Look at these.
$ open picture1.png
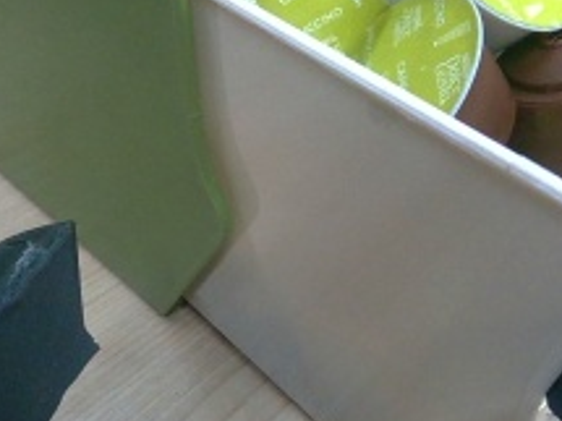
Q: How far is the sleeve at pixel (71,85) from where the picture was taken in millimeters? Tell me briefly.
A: 136 mm, roughly.
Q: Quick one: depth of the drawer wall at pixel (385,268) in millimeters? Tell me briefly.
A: Roughly 88 mm.
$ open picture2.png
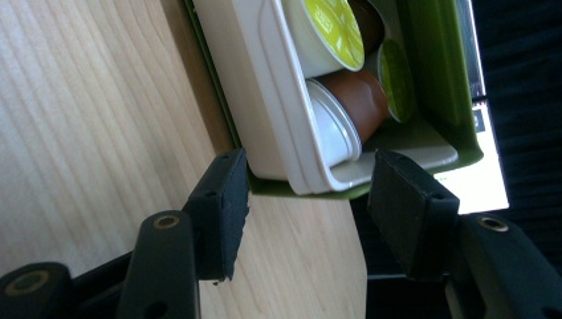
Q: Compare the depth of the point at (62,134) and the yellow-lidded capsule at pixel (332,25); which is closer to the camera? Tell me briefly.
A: That would be the point at (62,134).
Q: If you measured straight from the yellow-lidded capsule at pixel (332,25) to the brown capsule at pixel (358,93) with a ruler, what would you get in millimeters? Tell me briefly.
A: 37 mm or so.
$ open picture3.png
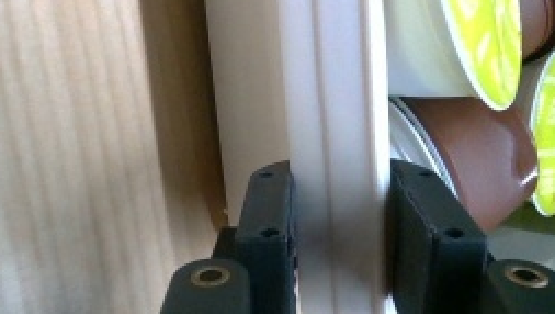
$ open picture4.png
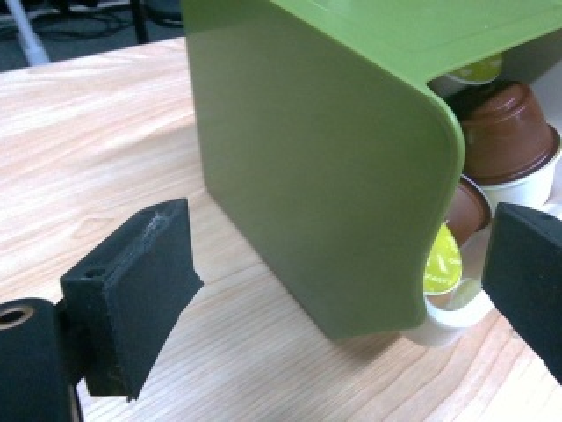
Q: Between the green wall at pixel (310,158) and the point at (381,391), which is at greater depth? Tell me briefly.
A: The point at (381,391) sits farther back.
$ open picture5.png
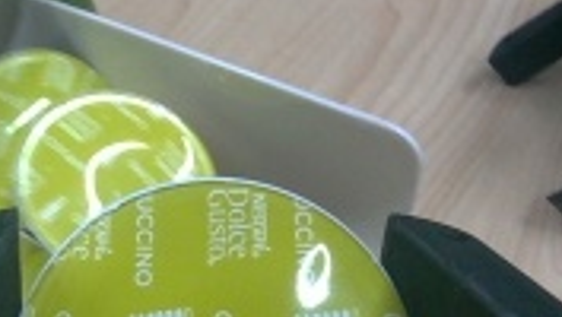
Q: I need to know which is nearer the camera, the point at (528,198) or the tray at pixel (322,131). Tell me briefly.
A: Closer: the tray at pixel (322,131)
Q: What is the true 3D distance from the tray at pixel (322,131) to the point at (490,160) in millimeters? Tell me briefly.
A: ~159 mm
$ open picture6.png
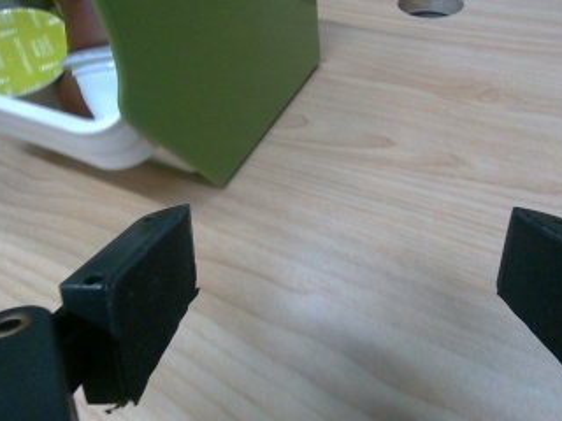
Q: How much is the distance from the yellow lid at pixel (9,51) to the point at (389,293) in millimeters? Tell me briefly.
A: The distance is about 206 mm.
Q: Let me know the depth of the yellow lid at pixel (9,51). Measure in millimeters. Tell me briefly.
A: About 189 mm from the camera.
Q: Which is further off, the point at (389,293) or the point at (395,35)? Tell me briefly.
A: It would be the point at (395,35).
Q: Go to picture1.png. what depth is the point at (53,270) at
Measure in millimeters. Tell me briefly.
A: Depth: 88 mm.
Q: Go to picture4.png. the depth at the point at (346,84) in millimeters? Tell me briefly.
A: Looks like 96 mm.
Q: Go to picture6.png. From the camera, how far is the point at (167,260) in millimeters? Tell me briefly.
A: Depth: 79 mm.
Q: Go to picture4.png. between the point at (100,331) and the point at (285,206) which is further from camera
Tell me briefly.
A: The point at (285,206), I'd say.
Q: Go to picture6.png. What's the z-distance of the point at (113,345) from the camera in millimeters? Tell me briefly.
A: It's 64 mm away.
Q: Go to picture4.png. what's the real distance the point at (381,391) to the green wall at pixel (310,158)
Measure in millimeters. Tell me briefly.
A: Close to 107 mm.
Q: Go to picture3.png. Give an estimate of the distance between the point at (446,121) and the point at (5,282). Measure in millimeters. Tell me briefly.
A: I get 101 mm.
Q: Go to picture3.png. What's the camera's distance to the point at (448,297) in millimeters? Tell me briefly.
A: 73 mm or so.
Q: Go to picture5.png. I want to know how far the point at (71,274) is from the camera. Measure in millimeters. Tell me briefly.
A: 84 mm, roughly.
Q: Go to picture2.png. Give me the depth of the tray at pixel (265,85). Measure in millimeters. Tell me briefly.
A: That's 128 mm.
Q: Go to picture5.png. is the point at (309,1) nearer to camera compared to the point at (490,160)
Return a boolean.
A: False
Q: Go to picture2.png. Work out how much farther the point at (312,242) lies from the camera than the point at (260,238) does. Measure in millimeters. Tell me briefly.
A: Looks like 92 mm.
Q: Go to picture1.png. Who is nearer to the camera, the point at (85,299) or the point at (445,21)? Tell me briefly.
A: The point at (445,21) is nearer.
